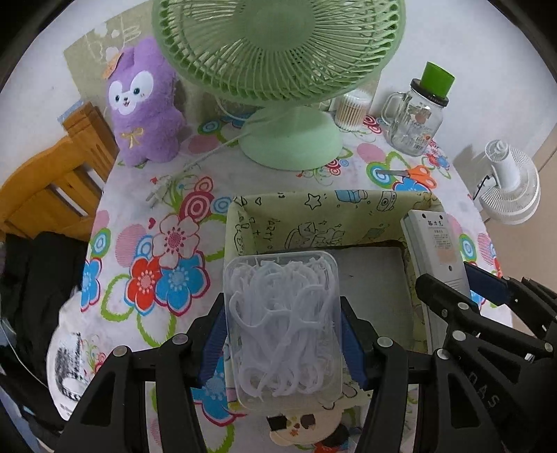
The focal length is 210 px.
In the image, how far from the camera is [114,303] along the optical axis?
213 mm

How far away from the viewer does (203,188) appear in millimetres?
288

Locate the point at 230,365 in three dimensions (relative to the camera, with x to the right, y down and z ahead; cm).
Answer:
(-3.0, 7.3, 11.2)

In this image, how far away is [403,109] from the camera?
27.1 cm

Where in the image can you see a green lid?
(437, 80)

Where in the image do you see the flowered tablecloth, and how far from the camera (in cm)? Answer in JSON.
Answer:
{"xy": [174, 244], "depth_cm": 25.0}

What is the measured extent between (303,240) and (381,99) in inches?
15.98

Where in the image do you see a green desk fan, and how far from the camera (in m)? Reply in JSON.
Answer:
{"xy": [279, 70], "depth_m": 0.135}

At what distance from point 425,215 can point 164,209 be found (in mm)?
312

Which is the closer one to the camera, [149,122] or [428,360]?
[428,360]

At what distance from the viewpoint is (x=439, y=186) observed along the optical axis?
1.008 ft

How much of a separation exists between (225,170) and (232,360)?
27.1 centimetres

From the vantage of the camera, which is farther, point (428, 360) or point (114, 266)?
point (114, 266)

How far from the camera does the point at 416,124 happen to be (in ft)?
0.89

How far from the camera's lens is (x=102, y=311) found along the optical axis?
206mm

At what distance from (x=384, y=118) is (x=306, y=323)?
400mm

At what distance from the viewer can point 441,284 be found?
10.6 cm

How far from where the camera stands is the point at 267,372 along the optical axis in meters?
0.10

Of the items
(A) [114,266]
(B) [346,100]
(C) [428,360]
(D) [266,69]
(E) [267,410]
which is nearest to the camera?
(C) [428,360]

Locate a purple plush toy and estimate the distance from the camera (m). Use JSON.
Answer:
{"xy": [146, 105], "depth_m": 0.220}

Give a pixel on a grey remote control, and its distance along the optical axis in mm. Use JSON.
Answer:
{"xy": [435, 244], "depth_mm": 130}

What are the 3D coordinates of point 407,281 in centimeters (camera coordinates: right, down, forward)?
(15.4, 4.6, 22.3)

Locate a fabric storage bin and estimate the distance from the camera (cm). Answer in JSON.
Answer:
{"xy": [296, 206], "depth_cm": 16.7}
